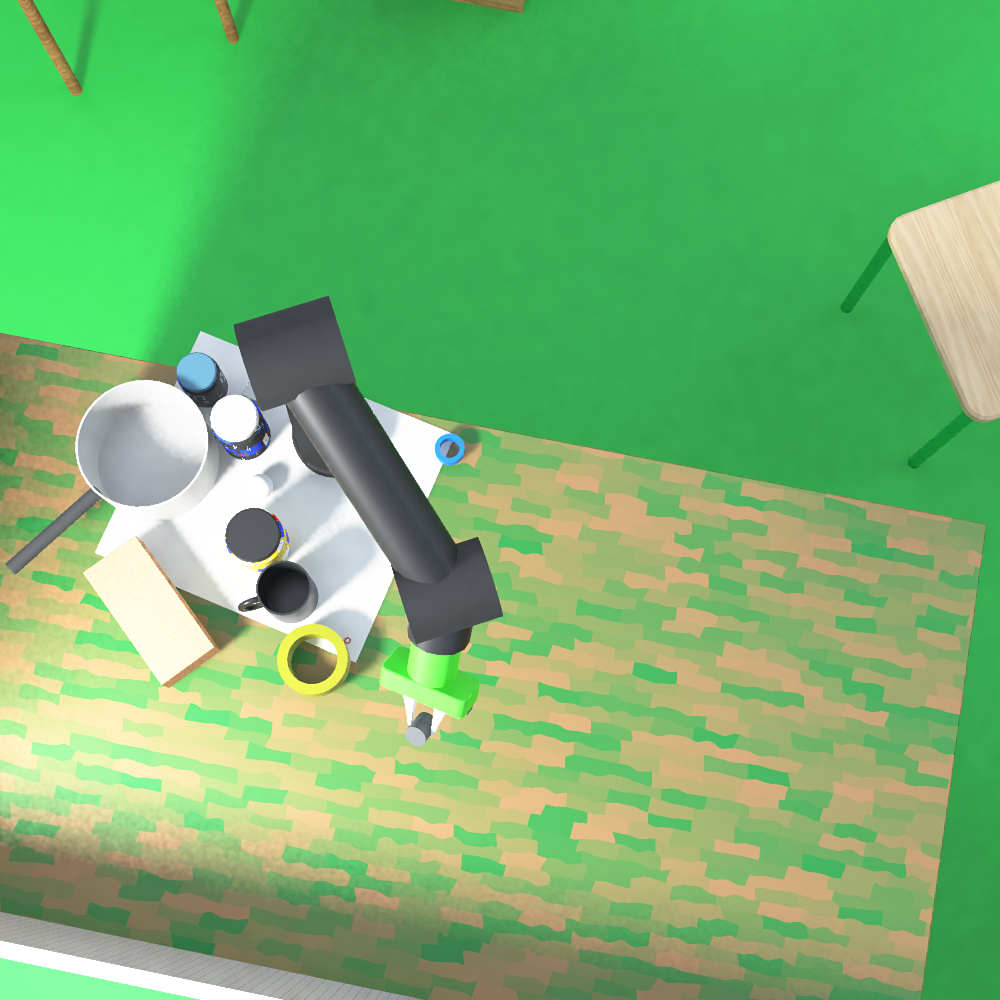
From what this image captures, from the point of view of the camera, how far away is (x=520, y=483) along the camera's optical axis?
2462 mm

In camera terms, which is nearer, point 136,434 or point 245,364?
point 245,364

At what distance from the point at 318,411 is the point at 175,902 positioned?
3.150ft

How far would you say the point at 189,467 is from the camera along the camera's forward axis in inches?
96.82

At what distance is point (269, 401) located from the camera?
5.649 feet

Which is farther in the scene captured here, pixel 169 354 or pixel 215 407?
pixel 169 354

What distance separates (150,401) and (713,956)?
47.85 inches

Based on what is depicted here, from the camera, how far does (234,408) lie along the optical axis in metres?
2.352

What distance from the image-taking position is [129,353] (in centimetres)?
346.4

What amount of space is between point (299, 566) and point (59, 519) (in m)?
0.362

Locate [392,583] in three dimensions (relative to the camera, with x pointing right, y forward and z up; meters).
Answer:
(-0.167, 2.429, -0.130)

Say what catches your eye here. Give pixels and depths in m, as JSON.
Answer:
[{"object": "box", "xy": [151, 612], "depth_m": 2.359}]

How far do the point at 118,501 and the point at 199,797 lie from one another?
1.570 feet

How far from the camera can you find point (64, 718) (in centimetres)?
238.5

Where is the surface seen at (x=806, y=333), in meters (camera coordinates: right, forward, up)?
(0.684, 3.480, 0.372)

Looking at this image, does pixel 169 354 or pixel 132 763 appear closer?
pixel 132 763

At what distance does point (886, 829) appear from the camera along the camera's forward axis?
2356 mm

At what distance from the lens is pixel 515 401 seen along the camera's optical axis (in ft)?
11.303
